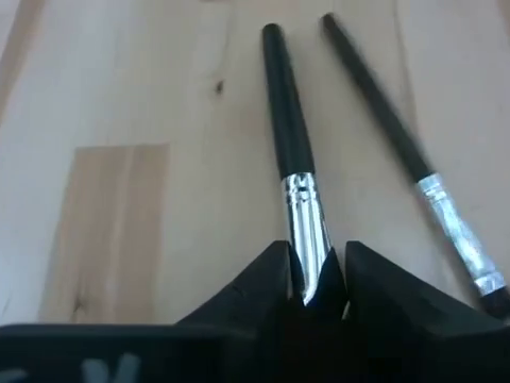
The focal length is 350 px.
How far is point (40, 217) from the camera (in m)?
0.124
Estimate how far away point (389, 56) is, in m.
0.142
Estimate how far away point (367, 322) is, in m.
0.085
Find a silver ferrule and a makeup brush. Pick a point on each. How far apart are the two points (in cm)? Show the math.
Silver ferrule: at (489, 280), depth ~ 10.8 cm
Makeup brush: at (498, 302), depth ~ 10.5 cm
Difference across the image ~ 0.6 cm
Depth difference = 10.8 - 10.5 = 0.3 cm
Total distance = sqrt(difference across the image**2 + depth difference**2) = sqrt(0.6**2 + 0.3**2) = 0.7 cm
